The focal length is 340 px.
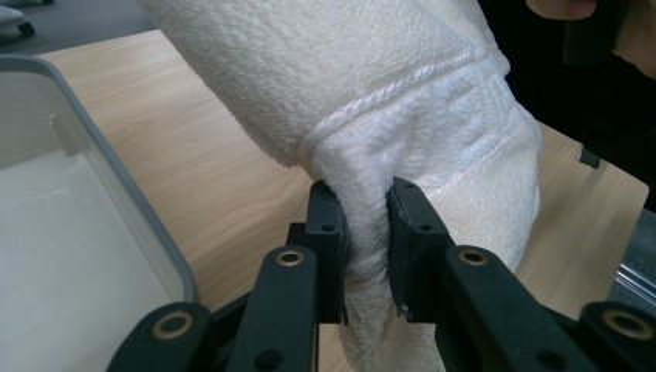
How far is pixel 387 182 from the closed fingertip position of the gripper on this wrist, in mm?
19

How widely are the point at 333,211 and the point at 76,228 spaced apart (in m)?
0.25

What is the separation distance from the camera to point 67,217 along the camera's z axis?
0.843 feet

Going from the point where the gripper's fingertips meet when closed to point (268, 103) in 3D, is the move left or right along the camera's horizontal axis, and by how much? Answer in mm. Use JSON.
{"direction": "left", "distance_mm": 26}

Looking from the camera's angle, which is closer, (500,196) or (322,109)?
(322,109)

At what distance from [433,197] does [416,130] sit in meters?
0.02

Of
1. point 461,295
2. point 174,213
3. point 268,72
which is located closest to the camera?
point 461,295

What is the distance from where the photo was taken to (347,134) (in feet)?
0.30

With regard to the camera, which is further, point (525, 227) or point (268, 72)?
point (525, 227)

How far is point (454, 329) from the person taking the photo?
0.227ft

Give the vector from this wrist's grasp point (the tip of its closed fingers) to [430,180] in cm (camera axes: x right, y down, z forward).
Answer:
(2.6, -0.9, 0.4)

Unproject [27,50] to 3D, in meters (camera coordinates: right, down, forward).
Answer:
(-1.232, -0.555, 1.365)

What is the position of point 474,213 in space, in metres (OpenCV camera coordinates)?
(0.052, 0.010, 0.119)

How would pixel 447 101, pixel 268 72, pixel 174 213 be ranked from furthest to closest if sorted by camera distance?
pixel 174 213
pixel 447 101
pixel 268 72

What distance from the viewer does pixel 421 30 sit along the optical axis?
0.11 meters

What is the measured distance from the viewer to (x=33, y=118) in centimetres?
27.0

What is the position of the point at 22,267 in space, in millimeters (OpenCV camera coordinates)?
(-209, 55, 228)

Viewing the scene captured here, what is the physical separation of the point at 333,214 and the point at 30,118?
31.0 cm

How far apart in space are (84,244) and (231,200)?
0.11 metres

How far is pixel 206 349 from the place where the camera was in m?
0.06

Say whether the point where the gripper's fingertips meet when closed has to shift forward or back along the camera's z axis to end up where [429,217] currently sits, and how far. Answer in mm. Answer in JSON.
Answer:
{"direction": "back", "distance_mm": 32}

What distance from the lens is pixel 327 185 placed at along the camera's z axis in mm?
98

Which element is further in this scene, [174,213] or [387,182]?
[174,213]

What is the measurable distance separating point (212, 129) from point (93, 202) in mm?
128

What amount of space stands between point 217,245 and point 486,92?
0.704ft

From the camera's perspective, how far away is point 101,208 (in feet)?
0.87

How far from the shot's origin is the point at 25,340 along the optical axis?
0.20 metres
